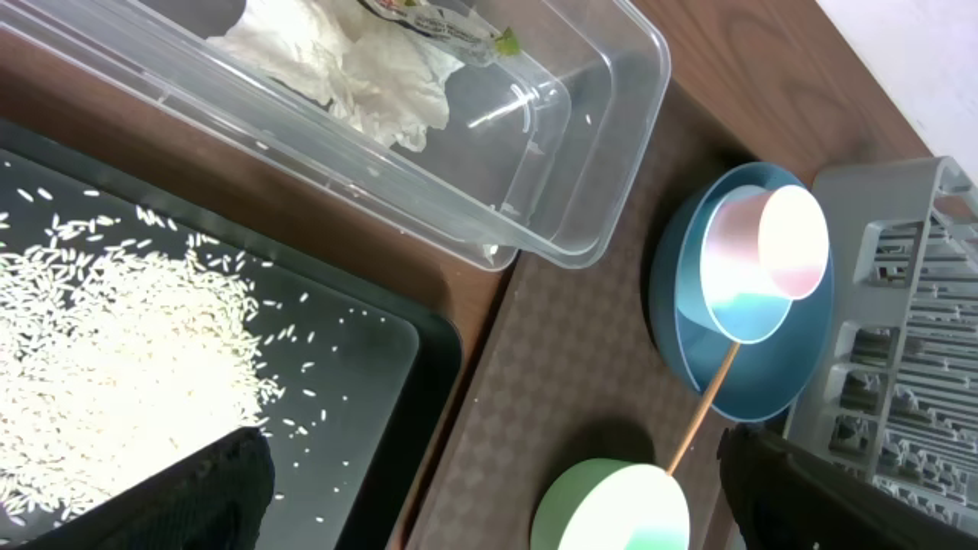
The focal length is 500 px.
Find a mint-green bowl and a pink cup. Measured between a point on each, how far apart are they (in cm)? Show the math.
Mint-green bowl: pixel (613, 504), depth ≈ 37.3 cm
Pink cup: pixel (766, 246), depth ≈ 31.8 cm
Offset across the image ≈ 21.0 cm
Depth offset = 37.3 - 31.8 = 5.5 cm
Straight-line distance = √(offset across the image² + depth offset²) = √(21.0² + 5.5²) = 21.7 cm
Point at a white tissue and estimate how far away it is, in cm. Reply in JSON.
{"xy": [355, 61], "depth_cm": 23.9}
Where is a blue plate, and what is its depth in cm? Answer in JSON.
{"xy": [775, 364], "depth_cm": 43.1}
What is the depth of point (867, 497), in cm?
6.4
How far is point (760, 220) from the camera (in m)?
0.32
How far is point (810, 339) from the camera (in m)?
0.43
